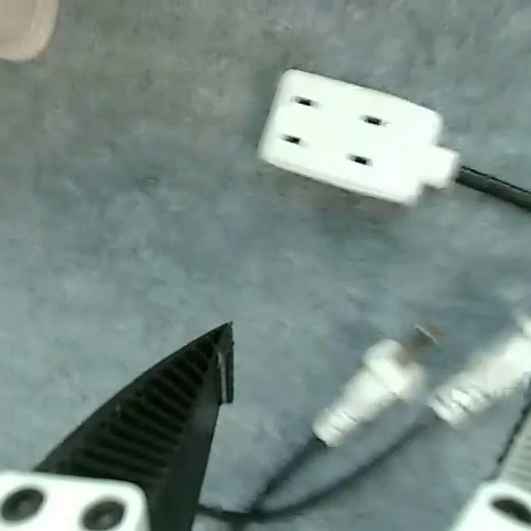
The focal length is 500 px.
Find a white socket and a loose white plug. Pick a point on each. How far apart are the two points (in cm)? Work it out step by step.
White socket: pixel (352, 135), depth: about 16.0 cm
Loose white plug: pixel (374, 387), depth: about 14.5 cm
Gap across the image: about 7.7 cm
Depth gap = 16.0 - 14.5 = 1.5 cm
Total distance = sqrt(gap across the image^2 + depth gap^2) = sqrt(7.7^2 + 1.5^2) = 7.8 cm
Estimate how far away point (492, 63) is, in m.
0.148
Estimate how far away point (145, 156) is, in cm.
19.1
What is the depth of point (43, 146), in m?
0.208
